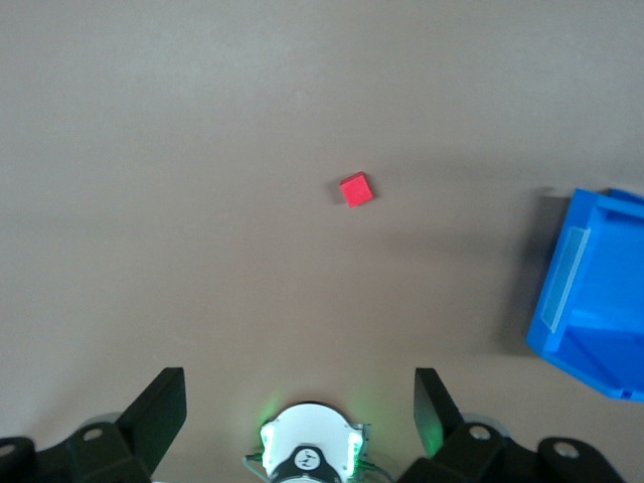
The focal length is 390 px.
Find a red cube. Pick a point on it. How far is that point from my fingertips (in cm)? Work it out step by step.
Where the fingertips would meet: at (300, 393), depth ≈ 16.4 cm
Red cube: at (356, 190), depth ≈ 53.1 cm
Forward = object depth - fingertip depth = 53.1 - 16.4 = 36.7 cm
Right of the fingertips ≈ 5.3 cm
Down from the fingertips ≈ -13.7 cm
Straight-line distance = sqrt(forward^2 + right^2 + down^2) = sqrt(36.7^2 + 5.3^2 + (-13.7)^2) = 39.5 cm
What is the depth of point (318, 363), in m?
0.65
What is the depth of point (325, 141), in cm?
52.8
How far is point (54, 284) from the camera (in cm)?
62.9
